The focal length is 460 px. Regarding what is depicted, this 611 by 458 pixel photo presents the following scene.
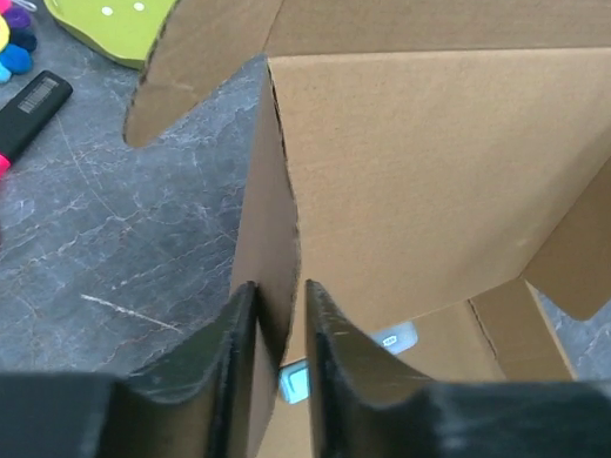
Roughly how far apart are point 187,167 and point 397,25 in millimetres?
239

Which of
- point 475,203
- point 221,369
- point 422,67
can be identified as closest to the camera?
point 221,369

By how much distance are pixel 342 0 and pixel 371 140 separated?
0.056 meters

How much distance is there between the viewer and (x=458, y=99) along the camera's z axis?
17.4 cm

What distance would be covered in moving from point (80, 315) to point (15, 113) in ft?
0.458

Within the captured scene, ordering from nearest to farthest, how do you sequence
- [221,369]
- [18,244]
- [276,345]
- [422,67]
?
1. [221,369]
2. [276,345]
3. [422,67]
4. [18,244]

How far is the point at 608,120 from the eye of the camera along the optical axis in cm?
24.6

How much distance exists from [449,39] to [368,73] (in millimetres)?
30

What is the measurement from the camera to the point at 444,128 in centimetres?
18.2

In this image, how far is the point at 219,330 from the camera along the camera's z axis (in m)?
0.100

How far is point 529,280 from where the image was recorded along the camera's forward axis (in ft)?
1.117

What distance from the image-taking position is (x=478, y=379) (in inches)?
15.12

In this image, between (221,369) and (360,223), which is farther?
(360,223)

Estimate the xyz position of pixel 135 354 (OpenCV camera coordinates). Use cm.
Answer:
(-10.8, 7.9, 28.6)

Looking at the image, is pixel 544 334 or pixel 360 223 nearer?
pixel 360 223

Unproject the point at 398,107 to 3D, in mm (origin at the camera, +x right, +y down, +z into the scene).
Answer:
(32, -42, 161)

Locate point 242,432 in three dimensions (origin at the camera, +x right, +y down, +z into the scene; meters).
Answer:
(-0.013, 0.041, 0.091)

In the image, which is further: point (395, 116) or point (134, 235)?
point (134, 235)

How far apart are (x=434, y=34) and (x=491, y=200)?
122mm

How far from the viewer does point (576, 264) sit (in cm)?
30.9

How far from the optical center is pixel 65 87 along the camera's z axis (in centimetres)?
31.4

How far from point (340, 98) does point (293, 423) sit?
24.1 centimetres

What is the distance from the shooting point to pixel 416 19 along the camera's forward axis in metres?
0.136
